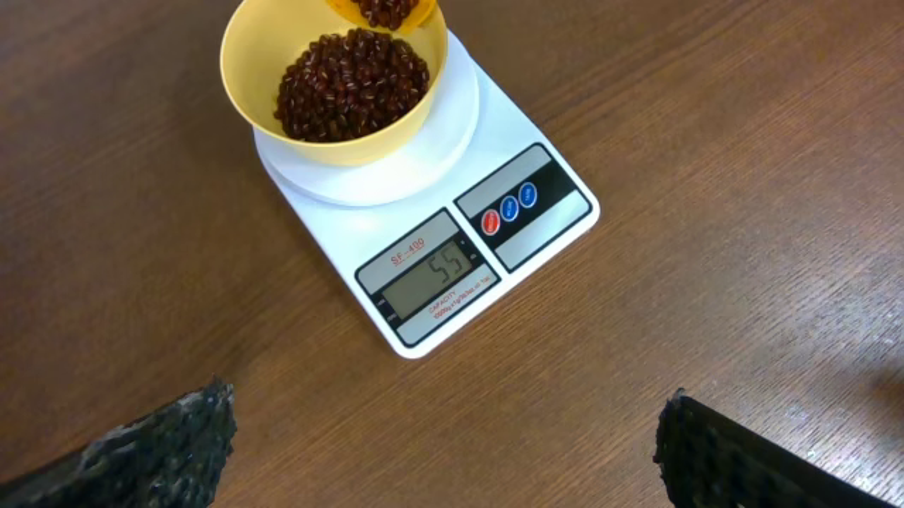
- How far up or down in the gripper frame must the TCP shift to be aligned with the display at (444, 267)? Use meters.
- It's 0.05 meters down in the gripper's frame.
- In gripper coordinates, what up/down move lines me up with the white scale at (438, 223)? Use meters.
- It's 0.03 meters down.
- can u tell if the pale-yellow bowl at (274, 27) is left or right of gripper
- From what I can see, left.
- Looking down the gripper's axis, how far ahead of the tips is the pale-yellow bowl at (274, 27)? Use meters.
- Around 0.22 meters forward.
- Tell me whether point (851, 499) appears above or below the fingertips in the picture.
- Point (851, 499) appears below the fingertips in the picture.
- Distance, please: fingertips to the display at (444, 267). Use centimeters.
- Approximately 18 centimeters.
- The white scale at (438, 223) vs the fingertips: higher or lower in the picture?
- In the picture, the white scale at (438, 223) appears higher than the fingertips.
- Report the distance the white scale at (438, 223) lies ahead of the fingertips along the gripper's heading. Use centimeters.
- Looks like 19 centimeters.
